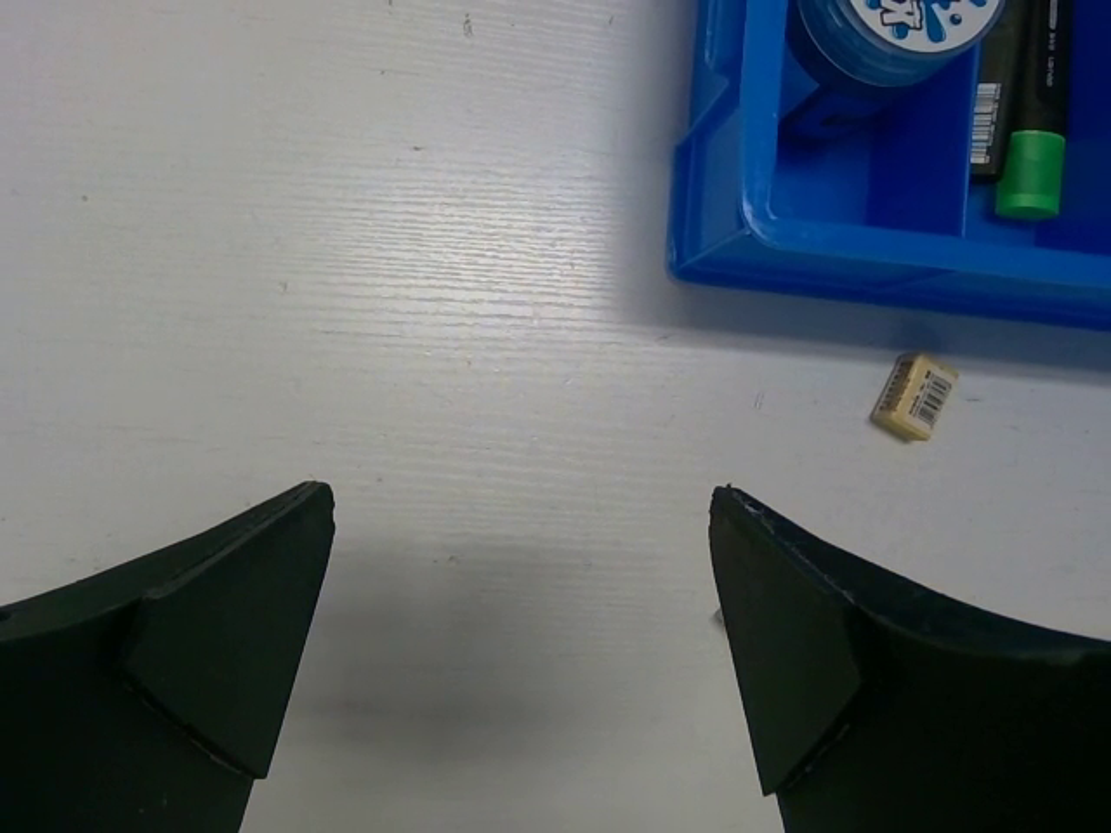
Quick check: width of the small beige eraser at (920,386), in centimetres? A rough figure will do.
Approx. 2 cm
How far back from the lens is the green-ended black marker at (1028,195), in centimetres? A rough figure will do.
Approx. 28 cm
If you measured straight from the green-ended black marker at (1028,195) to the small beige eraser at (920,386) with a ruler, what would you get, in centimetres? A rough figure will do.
Approx. 9 cm
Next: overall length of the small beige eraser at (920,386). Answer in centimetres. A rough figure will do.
Approx. 3 cm
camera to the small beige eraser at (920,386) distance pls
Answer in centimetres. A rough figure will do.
Approx. 29 cm
